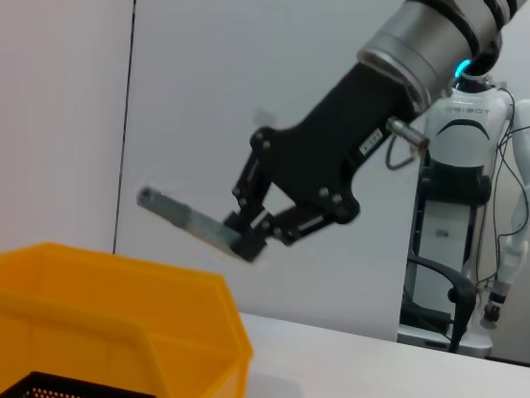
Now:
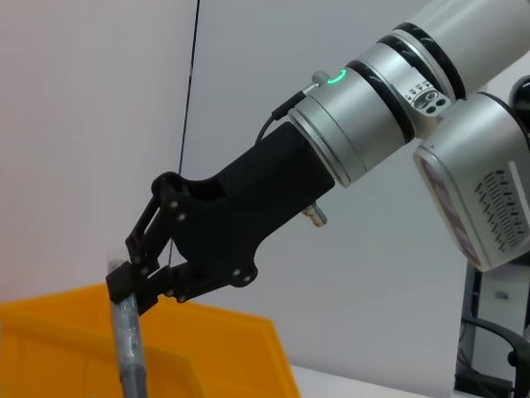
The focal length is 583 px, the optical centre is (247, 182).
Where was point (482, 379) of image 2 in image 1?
[422, 312]
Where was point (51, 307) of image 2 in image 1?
out of view
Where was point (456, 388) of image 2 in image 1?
[399, 324]
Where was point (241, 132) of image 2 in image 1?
[189, 80]
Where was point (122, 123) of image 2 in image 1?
[61, 72]
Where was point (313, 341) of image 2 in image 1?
[264, 290]
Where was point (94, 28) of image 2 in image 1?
out of view
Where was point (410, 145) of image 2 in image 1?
hidden
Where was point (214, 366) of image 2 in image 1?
[166, 324]
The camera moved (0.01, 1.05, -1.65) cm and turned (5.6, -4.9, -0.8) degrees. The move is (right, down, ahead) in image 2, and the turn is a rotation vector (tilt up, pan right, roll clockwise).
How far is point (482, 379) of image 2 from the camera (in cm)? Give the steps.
Match in image 1: (422, 312)
Lens distortion: small
Corrected for the turn = (422, 312) rotated by (-5.6, 4.9, 0.8) degrees = (481, 381)
Shift in y = 381 - 379 = 2 px, too small to triangulate
Depth by eye ≈ 227.2 cm
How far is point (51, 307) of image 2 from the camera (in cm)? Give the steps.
Match in image 1: out of view, so can't triangulate
Depth by eye ≈ 50.5 cm
